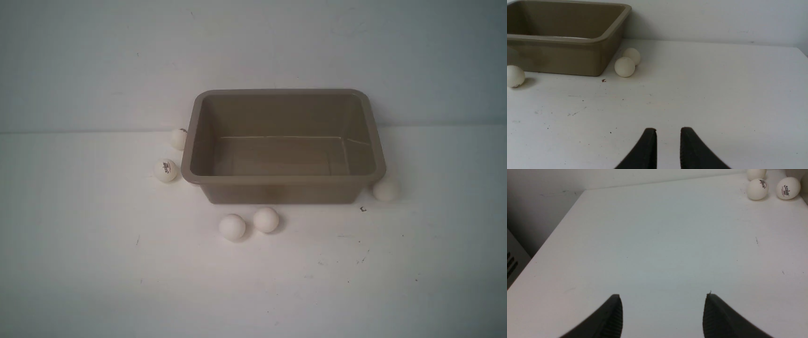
I'd like the distance from the camera to the logo balls at (757, 189). Use centimeters. Roughly is fine. Answer: 40 cm.
How far into the scene is point (703, 264), counting from the camera in centimeters? Roughly is fine. Answer: 32 cm.
What's the z-distance of point (727, 255) from the camera in centimeters? Roughly is fine. Answer: 33 cm.
Estimate the distance between the camera and point (776, 259). Use centimeters. Roughly is fine. Answer: 31 cm.
